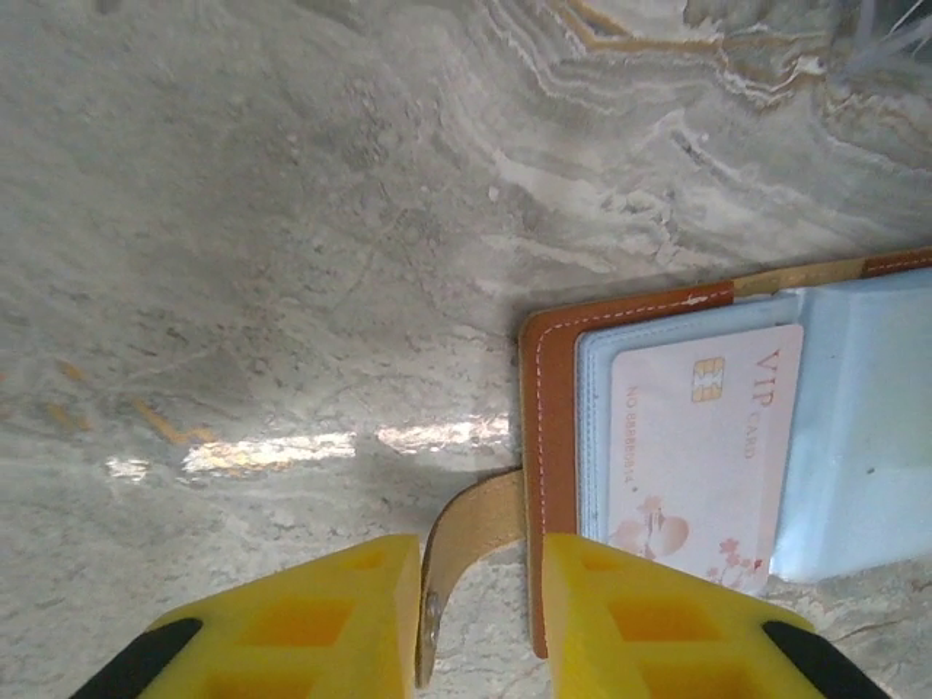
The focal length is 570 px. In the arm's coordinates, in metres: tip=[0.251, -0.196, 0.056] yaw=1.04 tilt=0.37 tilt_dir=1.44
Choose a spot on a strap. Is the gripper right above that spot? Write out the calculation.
Strap: at (484, 520)
Spot straight below the gripper: (416, 445)
Offset right in the picture ≈ 0.016 m
Offset up in the picture ≈ -0.024 m
Picture right, in the arm's axes = (cos(yaw), sin(yaw)) = (cos(1.04), sin(1.04)) = (0.506, 0.862)
Picture up, in the arm's axes = (-sin(yaw), cos(yaw)) = (-0.862, 0.506)
Move = offset right · picture right + offset up · picture up = 0.016 · (0.506, 0.862) + (-0.024) · (-0.862, 0.506) = (0.029, 0.002) m
New position = tip + move = (0.251, -0.196) + (0.029, 0.002) = (0.280, -0.194) m
Distance to move = √(0.029² + 0.002²) = 0.029 m
Lined up (within 0.02 m)? 0.029 ≥ 0.02, so no
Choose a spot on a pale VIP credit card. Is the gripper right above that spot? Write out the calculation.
Pale VIP credit card: at (701, 407)
Spot straight below the gripper: (416, 445)
Offset right in the picture ≈ 0.072 m
Offset up in the picture ≈ 0.004 m
Picture right, in the arm's axes = (cos(yaw), sin(yaw)) = (cos(1.04), sin(1.04)) = (0.506, 0.862)
Picture up, in the arm's axes = (-sin(yaw), cos(yaw)) = (-0.862, 0.506)
Move = offset right · picture right + offset up · picture up = 0.072 · (0.506, 0.862) + 0.004 · (-0.862, 0.506) = (0.033, 0.064) m
New position = tip + move = (0.251, -0.196) + (0.033, 0.064) = (0.284, -0.132) m
Distance to move = √(0.033² + 0.064²) = 0.072 m
Lined up (within 0.02 m)? 0.072 ≥ 0.02, so no
